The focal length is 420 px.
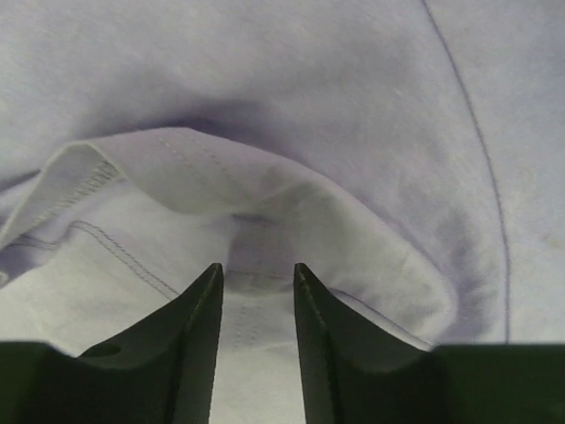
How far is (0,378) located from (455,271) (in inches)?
5.65

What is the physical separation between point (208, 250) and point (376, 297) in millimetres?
68

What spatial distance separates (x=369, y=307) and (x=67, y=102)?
0.124m

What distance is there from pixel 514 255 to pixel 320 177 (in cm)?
7.1

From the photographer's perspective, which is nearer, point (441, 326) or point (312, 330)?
point (312, 330)

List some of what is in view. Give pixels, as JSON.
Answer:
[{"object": "rolled sleeve hem", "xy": [134, 186]}]

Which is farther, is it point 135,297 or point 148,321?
point 135,297

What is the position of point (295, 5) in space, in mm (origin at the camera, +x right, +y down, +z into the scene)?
(4, -62, 127)

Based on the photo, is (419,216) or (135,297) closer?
(419,216)

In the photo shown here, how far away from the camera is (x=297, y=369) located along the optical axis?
0.182m

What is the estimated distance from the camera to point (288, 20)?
0.424 ft

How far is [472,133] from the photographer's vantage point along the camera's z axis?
5.13 inches

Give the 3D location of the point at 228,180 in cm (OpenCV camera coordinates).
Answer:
(-1.5, -0.9, 11.6)

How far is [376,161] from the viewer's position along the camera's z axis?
14.0 centimetres

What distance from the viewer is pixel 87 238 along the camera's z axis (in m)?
0.181

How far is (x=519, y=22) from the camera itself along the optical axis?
0.385ft

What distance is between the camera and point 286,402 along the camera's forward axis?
0.191m

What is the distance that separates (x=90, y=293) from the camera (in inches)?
7.60
